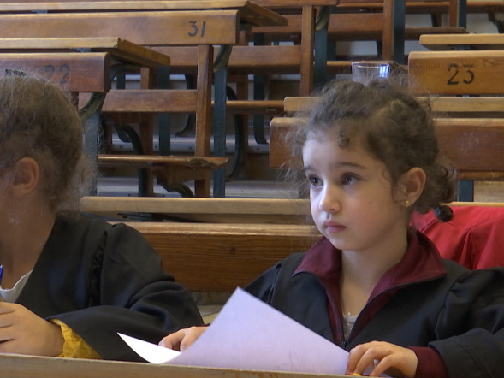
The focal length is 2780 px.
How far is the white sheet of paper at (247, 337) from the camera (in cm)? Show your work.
Edges: (118, 336), (348, 353)
Real span: about 20.2 cm
Span in the image = sqrt((348 - 118)^2 + (353 - 336)^2) = 231 px
Depth = focal length * real span / span in the image = 2780 * 20.2 / 231 = 243.1 cm
